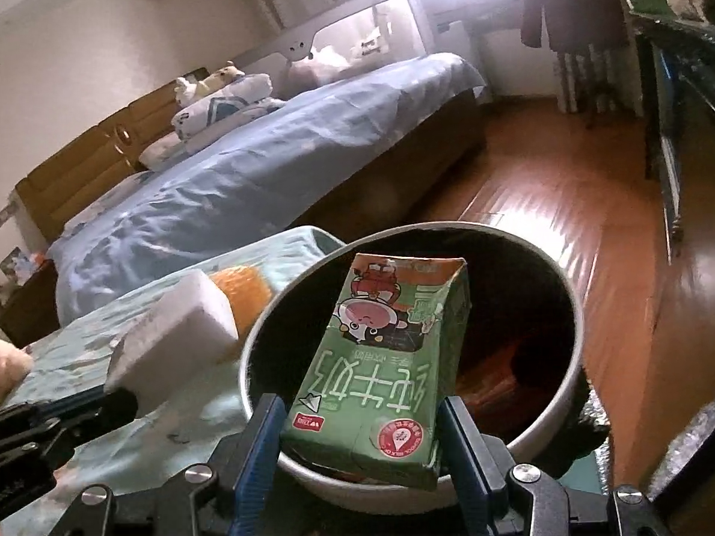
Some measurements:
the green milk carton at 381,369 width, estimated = 5.0cm
